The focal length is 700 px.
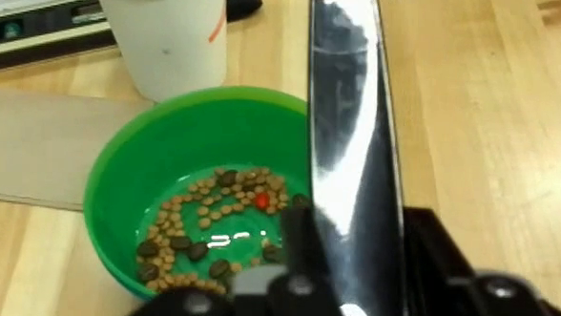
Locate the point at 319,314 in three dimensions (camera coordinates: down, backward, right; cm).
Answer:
(2.6, -11.5, 0.6)

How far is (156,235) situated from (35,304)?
2.65 inches

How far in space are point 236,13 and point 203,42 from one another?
8.4cm

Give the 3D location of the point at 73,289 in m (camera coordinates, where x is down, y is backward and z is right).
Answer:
(0.064, -0.333, -0.100)

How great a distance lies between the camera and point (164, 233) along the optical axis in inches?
13.19

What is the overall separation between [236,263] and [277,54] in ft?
0.538

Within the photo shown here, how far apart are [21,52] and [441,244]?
0.360 metres

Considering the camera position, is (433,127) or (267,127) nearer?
(267,127)

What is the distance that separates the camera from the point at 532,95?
40.1cm

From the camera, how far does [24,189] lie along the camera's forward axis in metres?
0.374

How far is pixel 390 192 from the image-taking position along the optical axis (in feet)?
0.530

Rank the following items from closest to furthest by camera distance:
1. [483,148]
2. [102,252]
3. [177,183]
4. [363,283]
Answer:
1. [363,283]
2. [102,252]
3. [177,183]
4. [483,148]

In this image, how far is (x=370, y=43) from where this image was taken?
181mm

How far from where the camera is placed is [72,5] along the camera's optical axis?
457 millimetres

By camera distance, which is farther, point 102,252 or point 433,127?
point 433,127

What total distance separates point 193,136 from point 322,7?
17.0 centimetres

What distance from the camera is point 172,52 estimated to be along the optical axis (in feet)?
1.230

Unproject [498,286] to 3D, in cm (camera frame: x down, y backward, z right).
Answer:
(2.3, -12.8, 3.9)

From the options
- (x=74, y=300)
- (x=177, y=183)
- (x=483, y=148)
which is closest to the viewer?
(x=74, y=300)

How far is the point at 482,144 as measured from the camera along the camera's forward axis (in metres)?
0.379

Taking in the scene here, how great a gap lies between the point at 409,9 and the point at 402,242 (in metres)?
0.328

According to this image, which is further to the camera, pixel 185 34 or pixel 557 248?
pixel 185 34

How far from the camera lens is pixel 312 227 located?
6.04 inches
